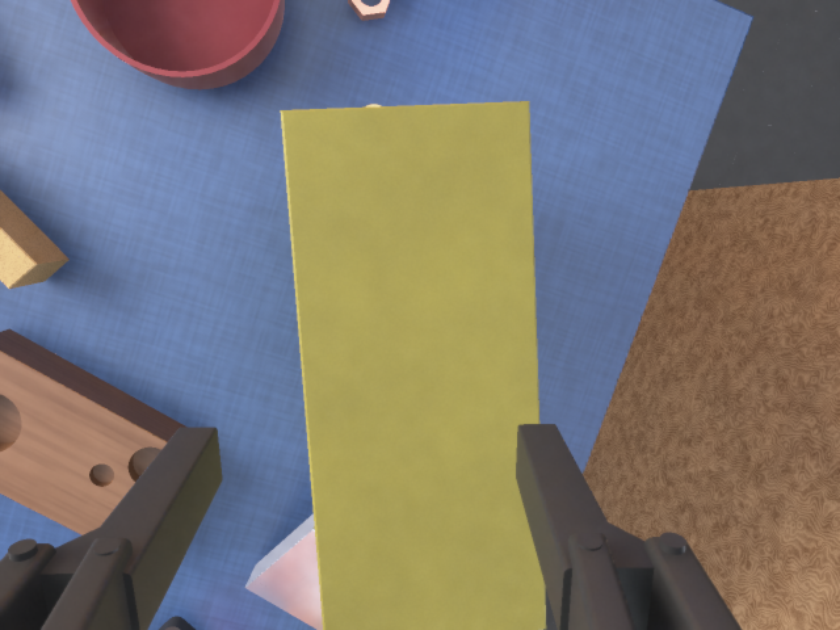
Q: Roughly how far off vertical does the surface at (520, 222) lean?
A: 90 degrees
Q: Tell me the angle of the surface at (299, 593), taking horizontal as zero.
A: 37 degrees
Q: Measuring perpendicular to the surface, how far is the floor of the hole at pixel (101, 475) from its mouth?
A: 7 mm
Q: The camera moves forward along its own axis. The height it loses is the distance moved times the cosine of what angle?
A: 11 degrees
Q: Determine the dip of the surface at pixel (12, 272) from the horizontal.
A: 1 degree
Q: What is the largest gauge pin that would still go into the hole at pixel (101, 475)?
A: 15 mm
